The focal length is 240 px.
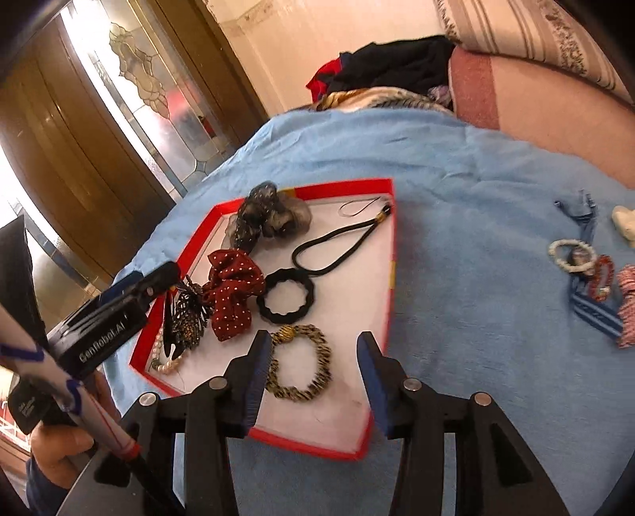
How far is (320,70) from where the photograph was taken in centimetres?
62.7

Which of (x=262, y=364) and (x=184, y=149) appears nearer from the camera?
(x=262, y=364)

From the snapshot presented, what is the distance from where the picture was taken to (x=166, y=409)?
0.065 metres

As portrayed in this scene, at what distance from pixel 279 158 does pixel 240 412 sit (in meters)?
0.492

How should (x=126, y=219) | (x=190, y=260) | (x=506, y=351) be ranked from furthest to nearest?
(x=126, y=219), (x=190, y=260), (x=506, y=351)

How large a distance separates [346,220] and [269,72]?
3.497ft

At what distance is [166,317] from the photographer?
20.6 cm

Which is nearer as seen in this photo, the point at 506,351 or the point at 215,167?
the point at 506,351

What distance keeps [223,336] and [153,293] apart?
7.2 centimetres

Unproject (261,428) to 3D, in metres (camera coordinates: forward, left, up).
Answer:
(0.154, 0.039, -0.116)

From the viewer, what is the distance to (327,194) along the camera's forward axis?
286 millimetres

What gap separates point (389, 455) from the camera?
118 mm

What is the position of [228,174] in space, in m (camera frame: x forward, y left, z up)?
(0.505, 0.196, 0.229)

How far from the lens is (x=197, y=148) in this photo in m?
0.809

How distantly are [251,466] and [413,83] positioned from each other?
0.718 meters

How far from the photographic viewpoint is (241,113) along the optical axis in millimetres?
879

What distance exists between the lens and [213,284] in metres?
0.212
